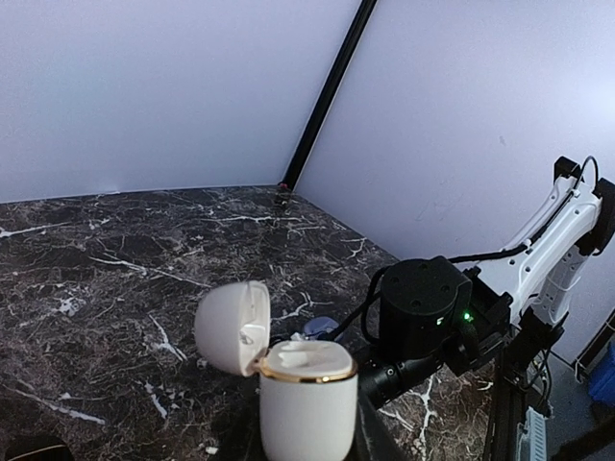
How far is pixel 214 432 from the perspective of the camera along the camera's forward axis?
0.068 meters

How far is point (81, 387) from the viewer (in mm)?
221

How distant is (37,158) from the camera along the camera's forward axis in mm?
404

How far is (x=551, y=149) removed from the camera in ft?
2.025

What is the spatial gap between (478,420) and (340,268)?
372 mm

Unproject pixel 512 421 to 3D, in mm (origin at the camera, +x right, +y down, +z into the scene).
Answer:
(332, 295, 380)

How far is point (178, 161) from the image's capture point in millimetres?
659

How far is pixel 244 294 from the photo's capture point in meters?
0.080

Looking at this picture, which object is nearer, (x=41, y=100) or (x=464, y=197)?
(x=41, y=100)

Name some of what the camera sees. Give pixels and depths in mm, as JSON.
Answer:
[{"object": "open white charging case", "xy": [307, 408], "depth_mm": 59}]

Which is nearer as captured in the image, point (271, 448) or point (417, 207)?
point (271, 448)

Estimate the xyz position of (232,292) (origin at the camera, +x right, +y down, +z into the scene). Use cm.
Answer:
(-1.7, 1.5, 8.0)

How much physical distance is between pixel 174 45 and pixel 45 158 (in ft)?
0.975

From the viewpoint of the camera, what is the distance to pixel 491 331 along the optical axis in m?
0.256

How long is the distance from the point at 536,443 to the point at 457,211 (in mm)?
576

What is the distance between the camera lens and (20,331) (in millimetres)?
228

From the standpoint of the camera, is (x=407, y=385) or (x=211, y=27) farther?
(x=211, y=27)

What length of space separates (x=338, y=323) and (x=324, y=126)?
66.5 centimetres
